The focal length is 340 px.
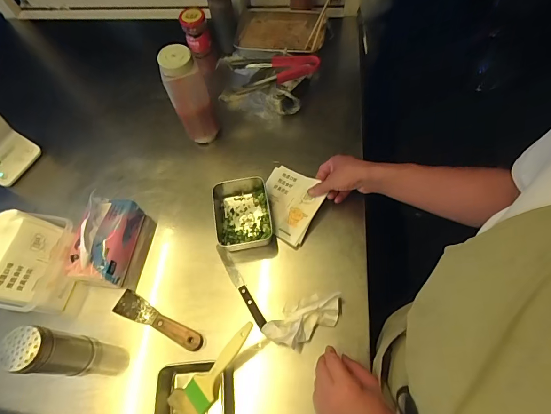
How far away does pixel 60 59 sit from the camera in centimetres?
118.1

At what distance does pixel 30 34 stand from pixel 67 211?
0.676m

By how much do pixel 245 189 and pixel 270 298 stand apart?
228 mm

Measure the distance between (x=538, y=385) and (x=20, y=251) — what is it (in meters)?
0.717

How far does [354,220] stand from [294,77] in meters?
0.371

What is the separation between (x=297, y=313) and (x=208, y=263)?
0.222 meters

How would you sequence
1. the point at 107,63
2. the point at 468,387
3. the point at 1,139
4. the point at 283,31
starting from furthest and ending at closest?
the point at 107,63
the point at 283,31
the point at 1,139
the point at 468,387

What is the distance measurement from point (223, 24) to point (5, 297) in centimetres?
74.8

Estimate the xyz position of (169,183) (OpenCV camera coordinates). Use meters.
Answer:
(-0.241, -0.053, 0.767)

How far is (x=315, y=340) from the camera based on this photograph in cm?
61.3

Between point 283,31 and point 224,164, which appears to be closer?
point 224,164

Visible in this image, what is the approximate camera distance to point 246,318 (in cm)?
68.1

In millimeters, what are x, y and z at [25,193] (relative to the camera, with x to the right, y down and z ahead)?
(-586, -31, 794)

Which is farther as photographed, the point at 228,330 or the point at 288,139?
the point at 288,139

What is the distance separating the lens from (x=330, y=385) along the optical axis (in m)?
0.446

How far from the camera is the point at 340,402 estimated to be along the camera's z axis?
42.2 cm

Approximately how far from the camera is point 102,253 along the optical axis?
60.6 centimetres

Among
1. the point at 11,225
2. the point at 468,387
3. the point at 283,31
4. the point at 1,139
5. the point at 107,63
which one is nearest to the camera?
the point at 468,387

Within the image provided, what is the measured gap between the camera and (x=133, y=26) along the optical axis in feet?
3.547

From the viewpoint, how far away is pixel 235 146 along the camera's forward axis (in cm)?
82.8

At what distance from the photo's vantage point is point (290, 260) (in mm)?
684

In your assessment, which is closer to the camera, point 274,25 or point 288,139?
point 288,139

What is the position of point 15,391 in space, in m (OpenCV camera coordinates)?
(-0.451, 0.320, 0.589)
